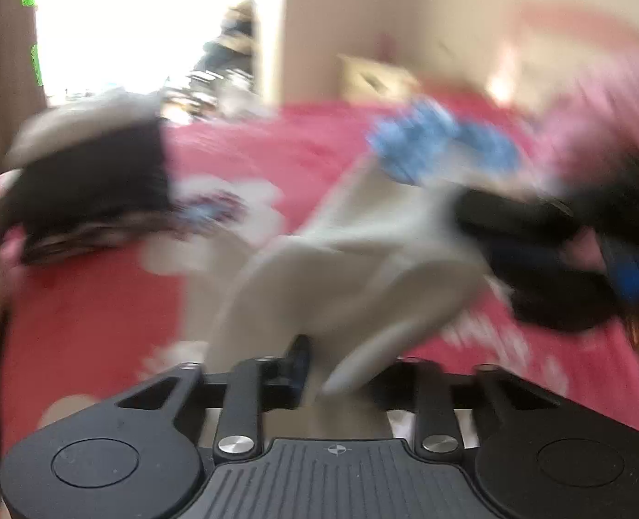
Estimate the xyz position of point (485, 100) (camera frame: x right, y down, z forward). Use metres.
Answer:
(0.729, -0.716, 1.289)

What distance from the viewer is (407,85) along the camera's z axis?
129.6 cm

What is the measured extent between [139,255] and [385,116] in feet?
2.549

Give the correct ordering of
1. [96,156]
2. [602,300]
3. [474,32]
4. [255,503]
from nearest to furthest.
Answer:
[255,503]
[602,300]
[96,156]
[474,32]

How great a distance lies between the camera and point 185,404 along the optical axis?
73mm

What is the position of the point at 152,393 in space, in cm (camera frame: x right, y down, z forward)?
(-4.3, 3.4, 7.6)

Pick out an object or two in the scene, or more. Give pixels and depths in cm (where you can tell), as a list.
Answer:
- white garment (337, 260)
- pink sleeve (613, 113): 27.1 cm
- blue garment (429, 144): 62.2 cm
- red flowered bed (106, 306): 33.4 cm

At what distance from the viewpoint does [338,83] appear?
1.705m

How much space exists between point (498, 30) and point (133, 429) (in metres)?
1.761

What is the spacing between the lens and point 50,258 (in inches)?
14.26

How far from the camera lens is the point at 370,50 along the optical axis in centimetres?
166.1

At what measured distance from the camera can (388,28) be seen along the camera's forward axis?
63.69 inches

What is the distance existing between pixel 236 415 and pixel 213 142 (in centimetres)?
75.3

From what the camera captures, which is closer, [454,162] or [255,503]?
[255,503]

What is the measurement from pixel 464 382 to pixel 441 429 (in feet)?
0.083

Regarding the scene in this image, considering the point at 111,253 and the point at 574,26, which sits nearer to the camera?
the point at 111,253

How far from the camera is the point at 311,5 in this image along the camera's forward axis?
1411 mm

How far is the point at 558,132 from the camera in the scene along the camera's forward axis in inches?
14.24
